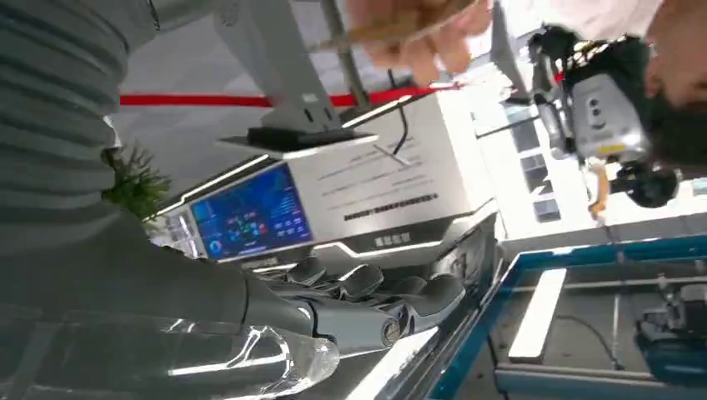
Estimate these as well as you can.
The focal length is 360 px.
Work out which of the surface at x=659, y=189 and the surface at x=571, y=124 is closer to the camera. Pretty sure it's the surface at x=659, y=189.
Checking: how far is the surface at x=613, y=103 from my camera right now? I'd say 4.8 feet.
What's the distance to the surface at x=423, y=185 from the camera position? Maybe 18.4 feet.
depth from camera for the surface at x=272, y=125 Roughly 3.9 feet from the viewpoint.
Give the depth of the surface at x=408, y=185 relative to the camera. It's roughly 18.8 feet from the lens.
